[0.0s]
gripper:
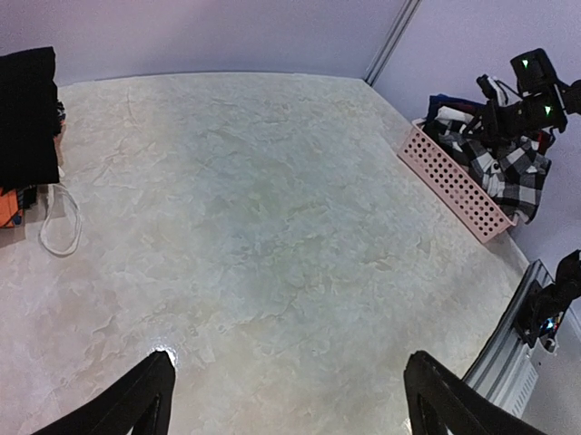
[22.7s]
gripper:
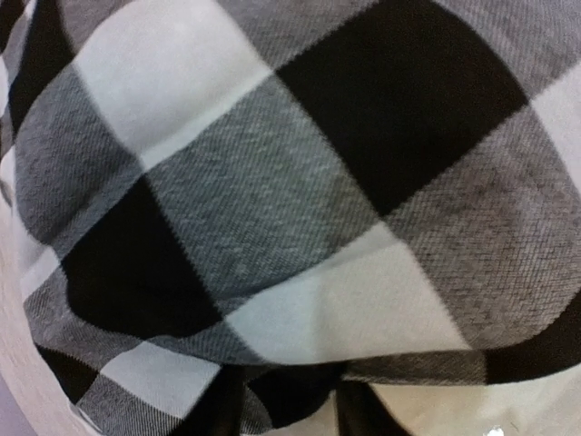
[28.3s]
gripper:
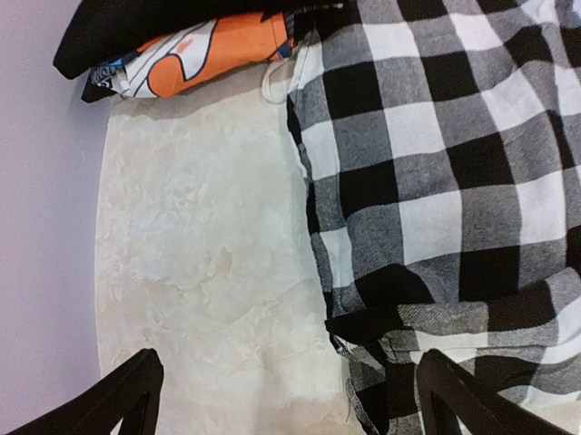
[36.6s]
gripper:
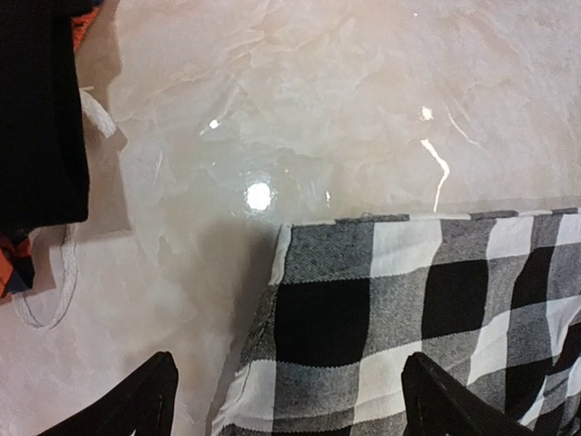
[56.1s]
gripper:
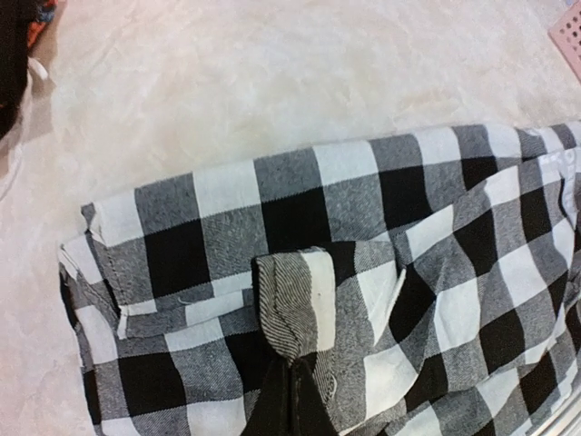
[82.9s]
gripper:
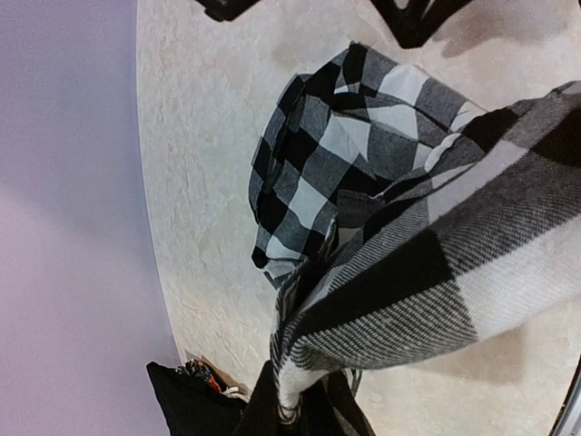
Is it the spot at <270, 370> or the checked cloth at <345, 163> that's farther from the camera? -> The checked cloth at <345, 163>
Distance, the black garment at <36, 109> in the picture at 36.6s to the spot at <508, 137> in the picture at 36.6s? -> About 24.5 centimetres
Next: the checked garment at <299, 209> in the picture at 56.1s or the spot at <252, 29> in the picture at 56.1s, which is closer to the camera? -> The checked garment at <299, 209> in the picture at 56.1s
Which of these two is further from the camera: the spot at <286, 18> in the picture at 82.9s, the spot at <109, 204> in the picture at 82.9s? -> The spot at <109, 204> in the picture at 82.9s
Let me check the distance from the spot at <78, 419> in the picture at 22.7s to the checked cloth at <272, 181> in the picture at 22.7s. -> About 24.1 centimetres
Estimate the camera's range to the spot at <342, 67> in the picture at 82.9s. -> About 25.4 centimetres
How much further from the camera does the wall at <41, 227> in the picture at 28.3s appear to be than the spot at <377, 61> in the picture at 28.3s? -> About 6.1 centimetres
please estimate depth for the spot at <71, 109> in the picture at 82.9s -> About 48.8 centimetres
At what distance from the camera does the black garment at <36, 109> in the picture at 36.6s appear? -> About 6.9 centimetres
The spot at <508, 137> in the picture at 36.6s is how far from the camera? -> About 16.6 centimetres
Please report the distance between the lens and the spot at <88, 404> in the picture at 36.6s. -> About 12.5 centimetres
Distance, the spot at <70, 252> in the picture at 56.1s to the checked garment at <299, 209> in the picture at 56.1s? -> About 15.9 centimetres
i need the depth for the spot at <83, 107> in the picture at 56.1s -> About 20.3 centimetres
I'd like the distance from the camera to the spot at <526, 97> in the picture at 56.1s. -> About 24.8 centimetres
